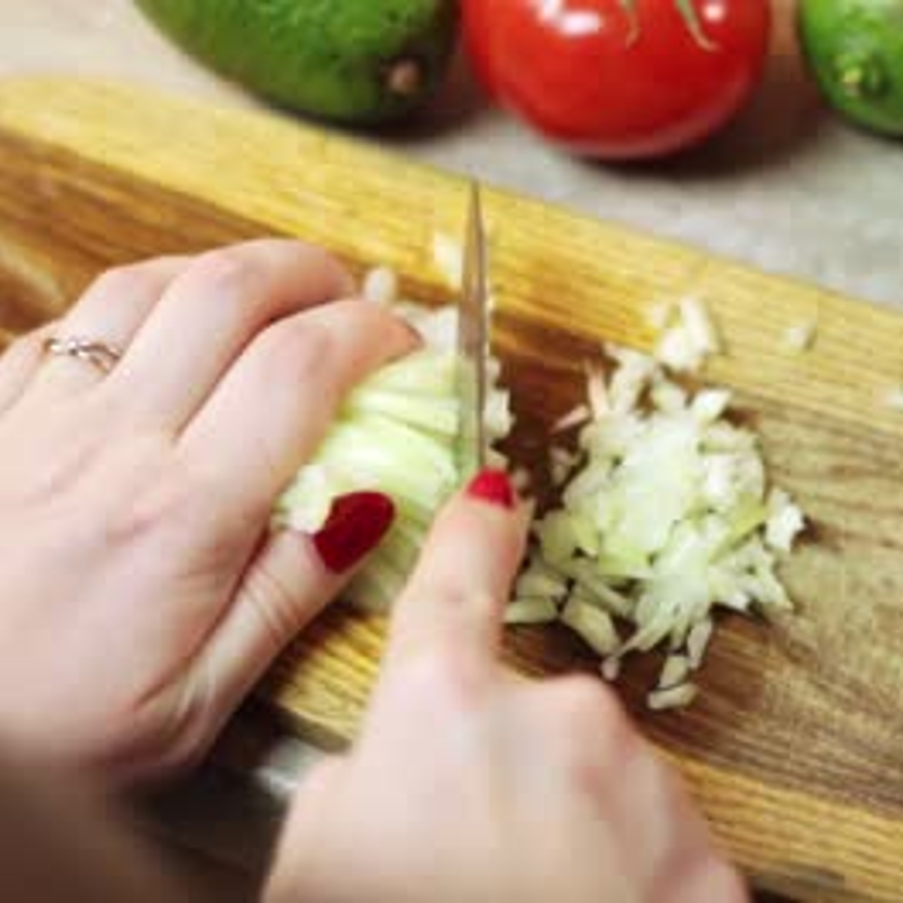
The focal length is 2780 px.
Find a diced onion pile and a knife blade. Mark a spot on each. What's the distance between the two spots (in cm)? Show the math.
Diced onion pile: at (658, 514), depth ≈ 63.0 cm
Knife blade: at (473, 343), depth ≈ 62.4 cm
Difference across the image ≈ 5.7 cm
Depth difference = 63.0 − 62.4 = 0.6 cm
Total distance = √(difference across the image² + depth difference²) = √(5.7² + 0.6²) = 5.7 cm
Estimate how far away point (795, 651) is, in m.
0.623
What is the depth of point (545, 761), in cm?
51.2
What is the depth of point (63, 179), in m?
0.696
